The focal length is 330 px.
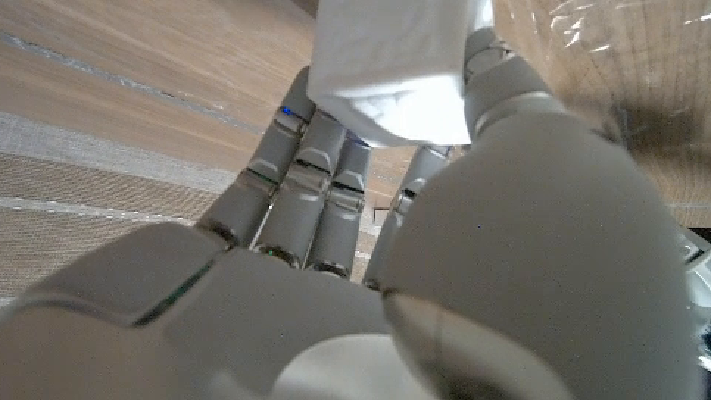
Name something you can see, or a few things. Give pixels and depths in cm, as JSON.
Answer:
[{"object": "white box-shaped package", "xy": [407, 28], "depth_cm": 9.0}]

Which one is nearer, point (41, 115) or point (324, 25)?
point (324, 25)

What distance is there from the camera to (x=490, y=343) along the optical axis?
50mm

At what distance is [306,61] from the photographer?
189 millimetres

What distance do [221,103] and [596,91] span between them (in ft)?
0.874

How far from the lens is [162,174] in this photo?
50.8 cm

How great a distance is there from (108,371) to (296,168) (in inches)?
2.97

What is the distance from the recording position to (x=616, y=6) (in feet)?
0.400

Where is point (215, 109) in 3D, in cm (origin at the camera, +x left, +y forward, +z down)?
(12.3, 28.8, -7.4)

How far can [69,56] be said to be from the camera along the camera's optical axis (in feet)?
0.739

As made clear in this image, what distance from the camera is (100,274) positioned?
6.3 centimetres

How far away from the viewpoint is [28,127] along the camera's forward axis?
404 mm

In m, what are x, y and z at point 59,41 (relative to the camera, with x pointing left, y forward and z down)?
(0.186, 0.207, -0.092)

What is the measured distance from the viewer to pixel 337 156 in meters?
0.122

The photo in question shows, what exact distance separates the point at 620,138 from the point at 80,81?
1.387 ft

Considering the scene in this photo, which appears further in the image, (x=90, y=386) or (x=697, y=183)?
(x=697, y=183)

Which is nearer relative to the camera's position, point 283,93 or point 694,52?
point 694,52

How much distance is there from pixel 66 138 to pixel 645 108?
1.956ft
